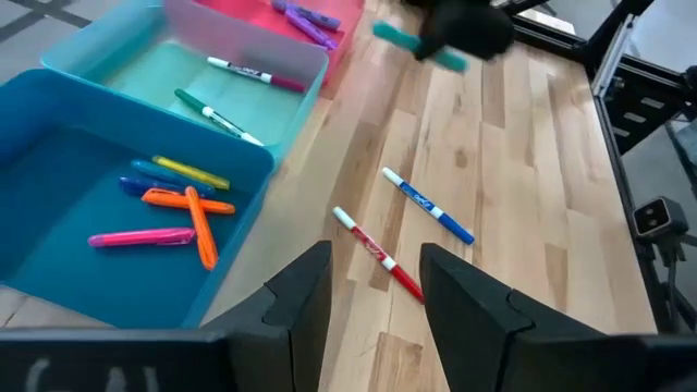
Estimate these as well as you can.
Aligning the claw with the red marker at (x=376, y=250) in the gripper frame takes 1 inch right and 5 inches down.
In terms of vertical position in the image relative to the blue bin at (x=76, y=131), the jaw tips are further down.
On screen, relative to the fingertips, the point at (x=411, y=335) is lower.
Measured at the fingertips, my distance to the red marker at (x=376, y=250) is 11 inches.
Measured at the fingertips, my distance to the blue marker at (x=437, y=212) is 13 inches.
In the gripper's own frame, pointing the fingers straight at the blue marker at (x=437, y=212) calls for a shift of 4 inches right and 4 inches down.
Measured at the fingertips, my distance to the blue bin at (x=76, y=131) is 17 inches.
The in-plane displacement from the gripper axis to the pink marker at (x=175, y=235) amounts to 7 inches left and 4 inches down.
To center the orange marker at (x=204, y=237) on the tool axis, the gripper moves 6 inches left and 4 inches down.
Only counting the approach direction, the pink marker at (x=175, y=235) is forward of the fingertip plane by 8 inches.
